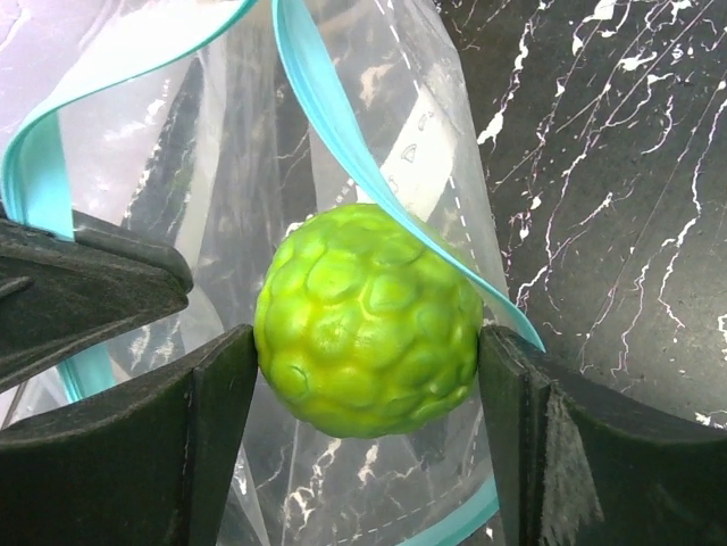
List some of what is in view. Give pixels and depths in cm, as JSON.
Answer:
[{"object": "bumpy green ball", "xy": [367, 322], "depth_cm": 12.3}]

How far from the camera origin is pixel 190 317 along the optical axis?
18.81 inches

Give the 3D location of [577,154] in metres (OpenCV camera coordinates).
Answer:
(0.143, -0.079, 0.321)

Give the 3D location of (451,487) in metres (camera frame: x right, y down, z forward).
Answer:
(0.059, 0.144, 0.325)

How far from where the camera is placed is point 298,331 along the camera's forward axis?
126mm

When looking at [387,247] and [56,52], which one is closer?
[387,247]

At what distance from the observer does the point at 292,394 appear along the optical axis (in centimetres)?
12.9

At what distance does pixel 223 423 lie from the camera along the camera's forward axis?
0.377 ft

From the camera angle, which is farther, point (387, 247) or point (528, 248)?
point (528, 248)

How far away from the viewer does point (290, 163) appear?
45.7 centimetres

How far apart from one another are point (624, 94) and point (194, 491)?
33.6 cm

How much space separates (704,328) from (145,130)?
58.2 cm

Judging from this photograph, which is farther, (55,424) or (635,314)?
(635,314)

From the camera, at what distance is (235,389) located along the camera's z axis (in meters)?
0.126

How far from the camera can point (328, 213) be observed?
0.149m

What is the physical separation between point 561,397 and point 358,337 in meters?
0.052

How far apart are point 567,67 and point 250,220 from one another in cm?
29.8

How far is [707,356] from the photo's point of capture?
0.857ft
